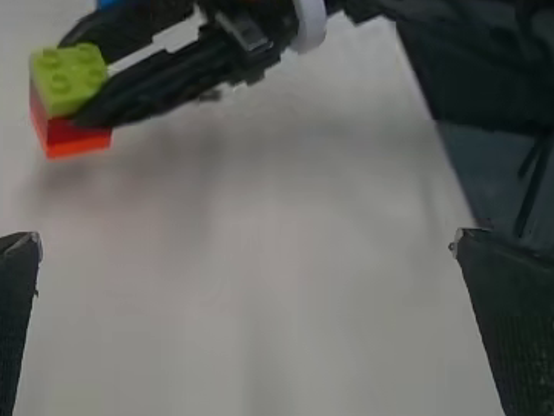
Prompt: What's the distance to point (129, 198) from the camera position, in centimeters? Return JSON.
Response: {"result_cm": 30}

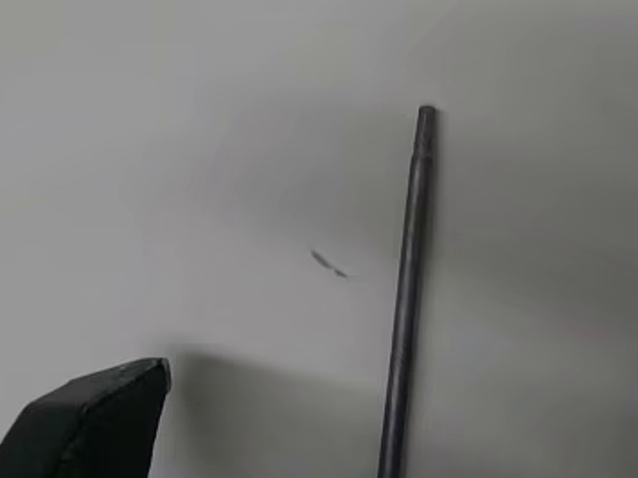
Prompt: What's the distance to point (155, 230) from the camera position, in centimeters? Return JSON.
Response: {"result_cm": 12}

